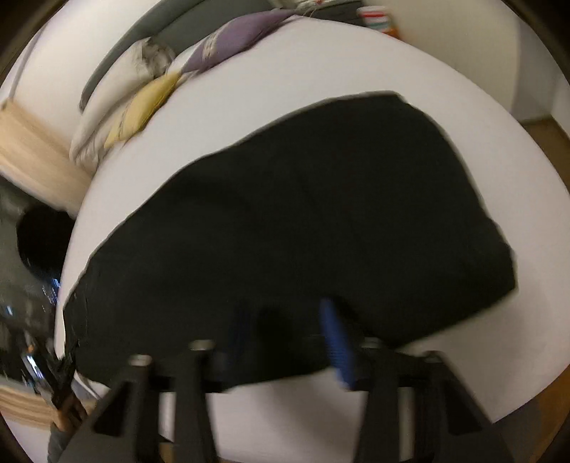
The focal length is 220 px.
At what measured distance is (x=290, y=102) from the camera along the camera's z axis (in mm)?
252

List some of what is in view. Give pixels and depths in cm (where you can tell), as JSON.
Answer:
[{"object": "orange bucket", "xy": [377, 21]}, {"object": "jeans", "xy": [303, 221], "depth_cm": 15.0}]

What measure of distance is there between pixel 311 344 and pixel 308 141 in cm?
15.5

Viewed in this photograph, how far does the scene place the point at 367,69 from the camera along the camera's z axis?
0.223m

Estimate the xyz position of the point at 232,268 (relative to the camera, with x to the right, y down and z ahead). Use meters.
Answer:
(-0.041, 0.016, 0.157)

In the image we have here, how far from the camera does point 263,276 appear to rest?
148mm

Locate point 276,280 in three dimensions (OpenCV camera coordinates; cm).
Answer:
(-0.8, 2.2, 14.4)

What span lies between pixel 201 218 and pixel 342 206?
120 mm

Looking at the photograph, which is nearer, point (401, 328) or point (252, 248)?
point (401, 328)

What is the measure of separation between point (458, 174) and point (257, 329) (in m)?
0.182

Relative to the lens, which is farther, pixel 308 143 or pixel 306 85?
pixel 306 85

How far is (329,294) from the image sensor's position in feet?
0.426

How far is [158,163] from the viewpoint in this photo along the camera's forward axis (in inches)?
15.08

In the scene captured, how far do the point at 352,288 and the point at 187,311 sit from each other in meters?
0.128

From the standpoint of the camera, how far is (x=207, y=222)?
0.177m

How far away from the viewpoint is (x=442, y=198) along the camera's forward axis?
11.8 centimetres

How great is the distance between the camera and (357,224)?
5.30 inches

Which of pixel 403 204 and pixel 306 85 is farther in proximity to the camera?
pixel 306 85
